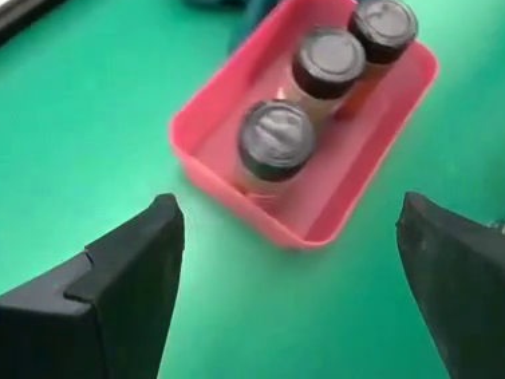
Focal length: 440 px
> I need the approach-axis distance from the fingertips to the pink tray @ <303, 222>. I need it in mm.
196 millimetres
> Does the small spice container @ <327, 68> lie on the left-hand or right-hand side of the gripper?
right
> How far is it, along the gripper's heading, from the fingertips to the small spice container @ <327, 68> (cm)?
16.6 centimetres
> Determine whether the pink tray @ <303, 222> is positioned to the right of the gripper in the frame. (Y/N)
Y
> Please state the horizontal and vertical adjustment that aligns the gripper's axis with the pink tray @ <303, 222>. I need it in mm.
31 millimetres to the right, 117 millimetres down
